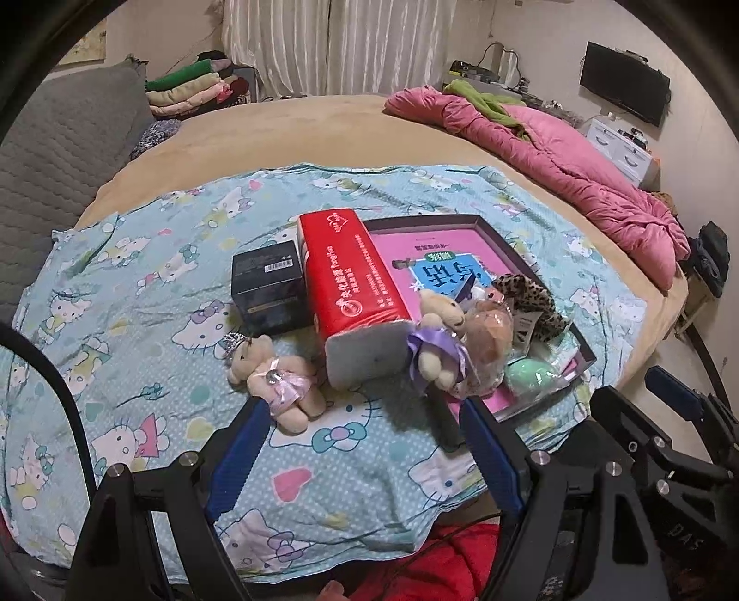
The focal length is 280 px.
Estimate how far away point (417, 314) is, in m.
0.322
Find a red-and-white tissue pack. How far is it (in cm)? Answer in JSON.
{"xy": [363, 318], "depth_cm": 21.5}
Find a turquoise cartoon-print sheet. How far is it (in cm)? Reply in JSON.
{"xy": [129, 307], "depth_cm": 30.1}
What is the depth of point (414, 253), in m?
0.389
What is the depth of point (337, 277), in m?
0.240
